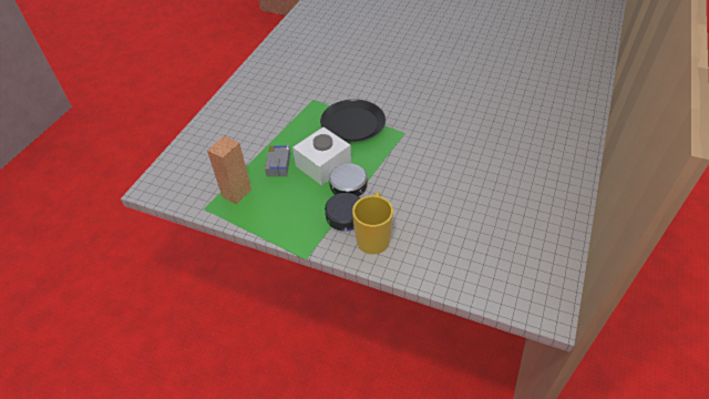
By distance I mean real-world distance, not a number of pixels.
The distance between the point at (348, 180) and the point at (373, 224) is 12 cm.
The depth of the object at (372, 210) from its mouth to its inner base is 10 cm.
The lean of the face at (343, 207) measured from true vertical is 90 deg.
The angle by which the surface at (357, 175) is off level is 0 deg.
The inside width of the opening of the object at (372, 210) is 7 cm.
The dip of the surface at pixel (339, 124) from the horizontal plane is 0 deg.
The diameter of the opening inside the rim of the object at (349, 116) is 16 cm.
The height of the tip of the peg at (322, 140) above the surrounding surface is 1 cm.
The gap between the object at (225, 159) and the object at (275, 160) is 5 cm.
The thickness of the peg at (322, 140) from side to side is 5 cm.
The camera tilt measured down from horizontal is 49 deg.
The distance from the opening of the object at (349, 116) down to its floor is 1 cm.
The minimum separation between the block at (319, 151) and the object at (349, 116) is 2 cm.
